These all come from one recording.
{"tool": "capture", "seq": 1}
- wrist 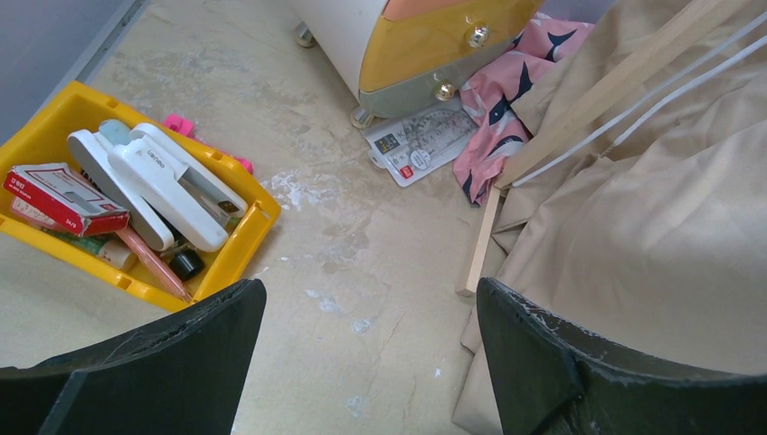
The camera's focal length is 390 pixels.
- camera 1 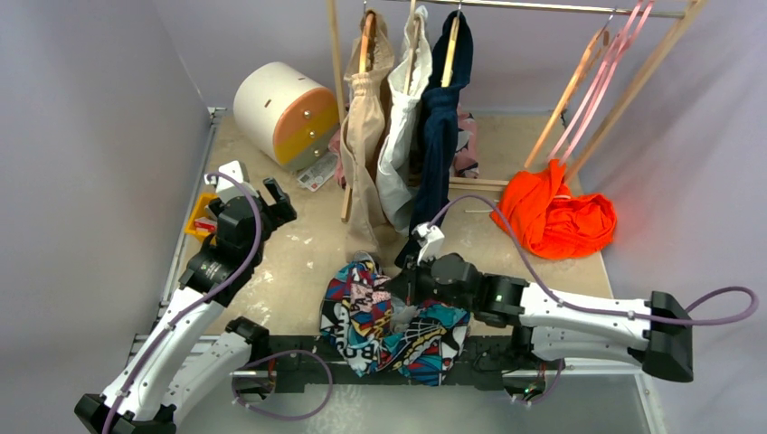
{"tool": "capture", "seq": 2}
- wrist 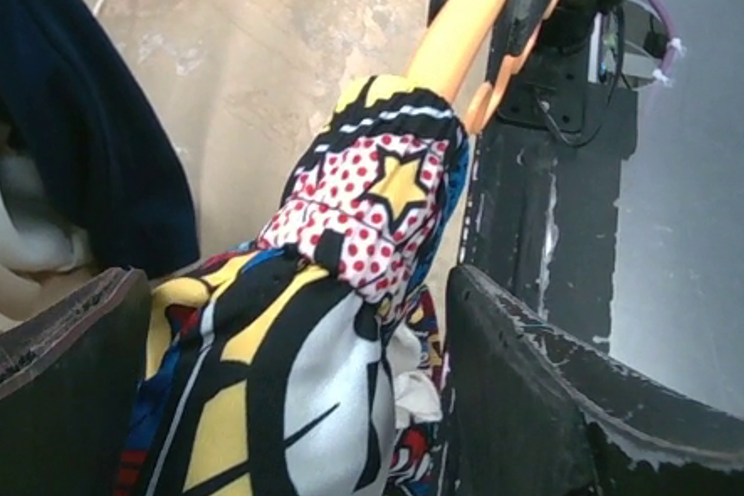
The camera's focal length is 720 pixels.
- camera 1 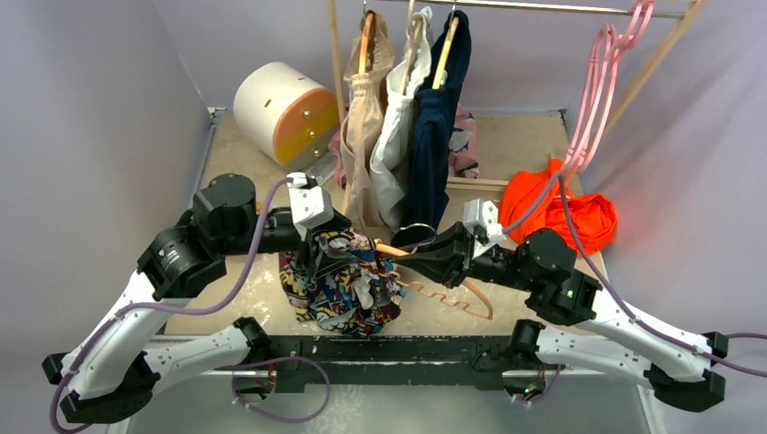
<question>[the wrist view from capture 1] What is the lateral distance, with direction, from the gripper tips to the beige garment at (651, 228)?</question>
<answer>16.6 centimeters to the right</answer>
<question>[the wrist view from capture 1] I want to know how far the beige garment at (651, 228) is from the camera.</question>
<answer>23.2 centimeters</answer>
